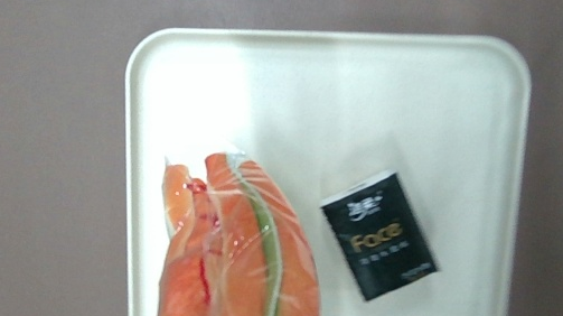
(1) What length does the black packet seen at (372, 220) have, in centimetres? Return JSON.
Solution: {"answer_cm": 7.4}
(2) Tell me the distance between the camera and the black packet seen at (372, 220). (Unit: centimetres) Return JSON.
Solution: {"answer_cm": 27.5}
(3) Does the black packet seen at (372, 220) fit in 10 centimeters of space side to side? Return JSON.
Solution: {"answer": true}
(4) Distance of the tray seen at (329, 110) relative to the black packet seen at (372, 220), in centimetres? Return JSON.
Solution: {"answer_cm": 7.9}
(5) Along the viewing direction, how far away is the tray seen at (329, 110), in centimetres? Return JSON.
Solution: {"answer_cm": 29.4}
